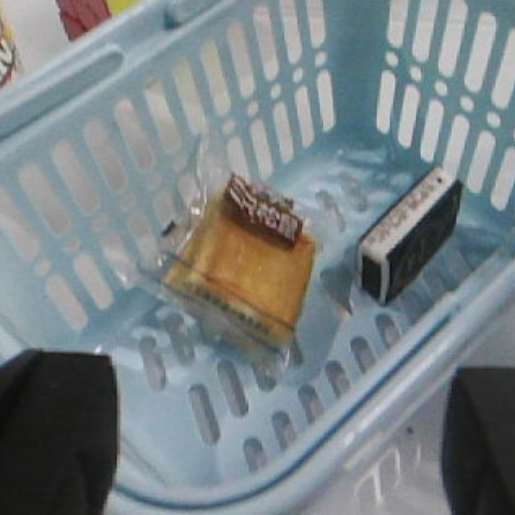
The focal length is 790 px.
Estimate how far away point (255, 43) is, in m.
0.440
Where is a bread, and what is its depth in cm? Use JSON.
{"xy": [244, 263], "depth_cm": 44.3}
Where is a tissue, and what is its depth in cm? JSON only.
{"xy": [410, 238], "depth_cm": 45.1}
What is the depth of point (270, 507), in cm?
25.1
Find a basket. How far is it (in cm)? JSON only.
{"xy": [13, 121], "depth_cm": 36.1}
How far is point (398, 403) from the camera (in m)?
0.269
